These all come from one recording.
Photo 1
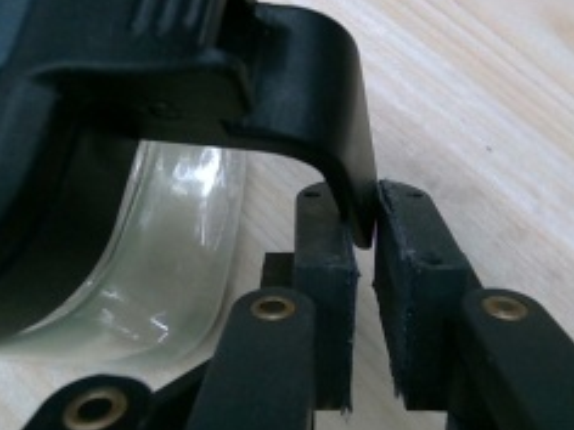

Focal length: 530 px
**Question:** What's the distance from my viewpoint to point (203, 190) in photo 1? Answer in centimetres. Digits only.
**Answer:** 13.6

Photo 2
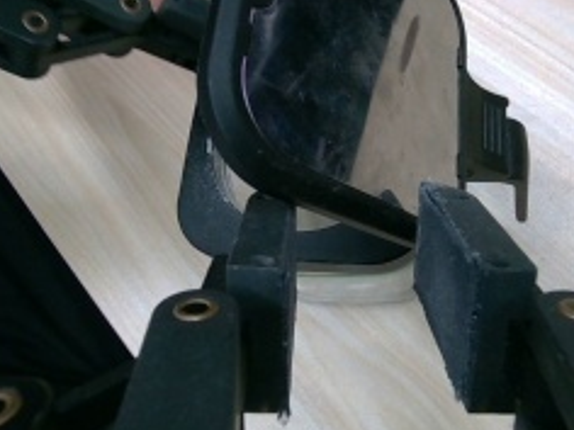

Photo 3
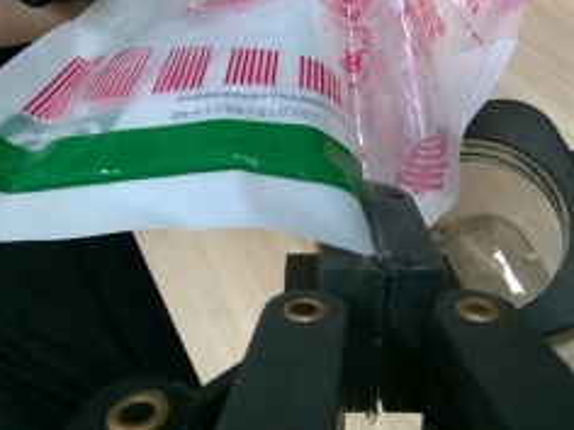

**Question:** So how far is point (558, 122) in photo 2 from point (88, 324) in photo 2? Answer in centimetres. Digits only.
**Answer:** 30.7

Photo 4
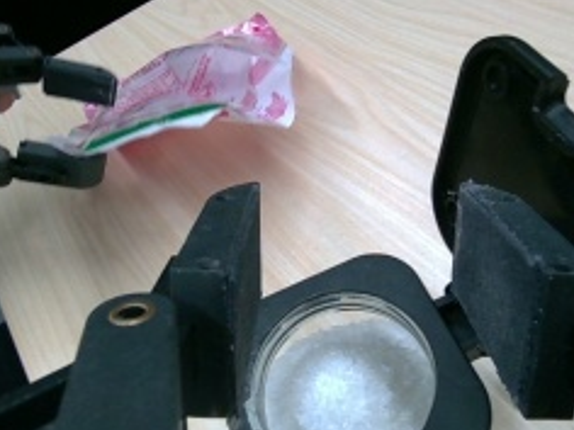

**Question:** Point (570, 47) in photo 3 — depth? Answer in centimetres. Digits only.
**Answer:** 25.3

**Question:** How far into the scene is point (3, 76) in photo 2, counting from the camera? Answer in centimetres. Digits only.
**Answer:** 31.0

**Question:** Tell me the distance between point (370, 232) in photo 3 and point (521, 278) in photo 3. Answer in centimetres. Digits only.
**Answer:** 14.6

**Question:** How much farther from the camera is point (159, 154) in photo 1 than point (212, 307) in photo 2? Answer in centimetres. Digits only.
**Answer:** 6.3

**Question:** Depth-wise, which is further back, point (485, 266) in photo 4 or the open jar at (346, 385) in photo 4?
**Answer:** open jar at (346, 385) in photo 4

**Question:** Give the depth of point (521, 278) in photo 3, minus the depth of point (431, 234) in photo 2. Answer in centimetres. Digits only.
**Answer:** 12.0

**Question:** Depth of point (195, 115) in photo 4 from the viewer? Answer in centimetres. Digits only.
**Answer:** 27.6

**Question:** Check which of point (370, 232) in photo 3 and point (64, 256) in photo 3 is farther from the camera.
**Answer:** point (64, 256) in photo 3

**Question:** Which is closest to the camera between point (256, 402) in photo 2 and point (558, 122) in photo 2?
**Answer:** point (256, 402) in photo 2

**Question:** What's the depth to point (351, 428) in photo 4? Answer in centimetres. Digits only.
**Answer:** 16.2

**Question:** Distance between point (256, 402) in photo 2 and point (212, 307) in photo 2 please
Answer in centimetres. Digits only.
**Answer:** 1.8

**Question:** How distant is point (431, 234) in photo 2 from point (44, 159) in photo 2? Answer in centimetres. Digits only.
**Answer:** 24.8

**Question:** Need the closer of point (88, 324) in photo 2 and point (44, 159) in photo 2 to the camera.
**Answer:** point (44, 159) in photo 2

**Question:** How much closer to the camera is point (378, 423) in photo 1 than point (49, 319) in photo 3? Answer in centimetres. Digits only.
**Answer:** 25.6

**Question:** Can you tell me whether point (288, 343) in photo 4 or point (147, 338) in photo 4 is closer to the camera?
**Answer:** point (147, 338) in photo 4

